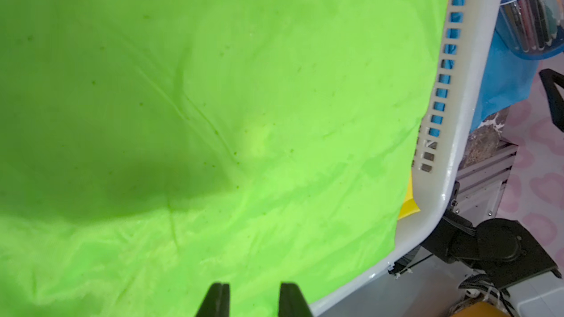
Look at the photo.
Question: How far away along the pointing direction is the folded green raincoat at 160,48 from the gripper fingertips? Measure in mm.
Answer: 24 mm.

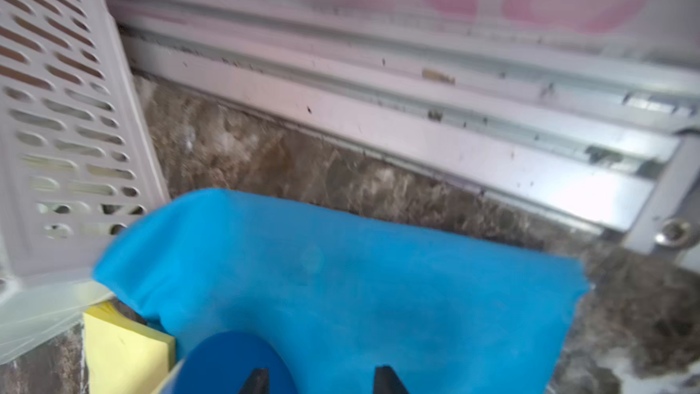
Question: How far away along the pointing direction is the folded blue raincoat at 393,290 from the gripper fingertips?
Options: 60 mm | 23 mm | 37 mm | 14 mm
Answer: 37 mm

